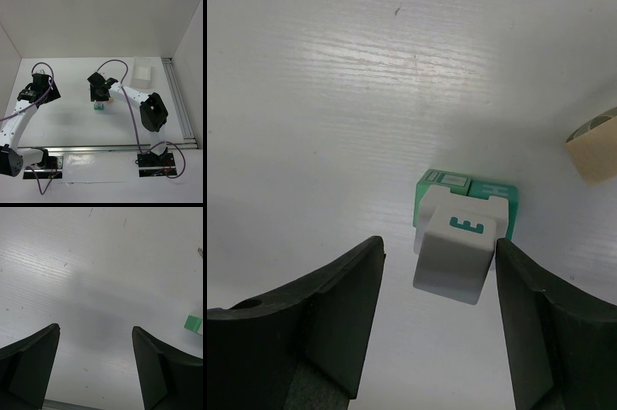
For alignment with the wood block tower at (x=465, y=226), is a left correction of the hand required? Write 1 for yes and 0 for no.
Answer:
0
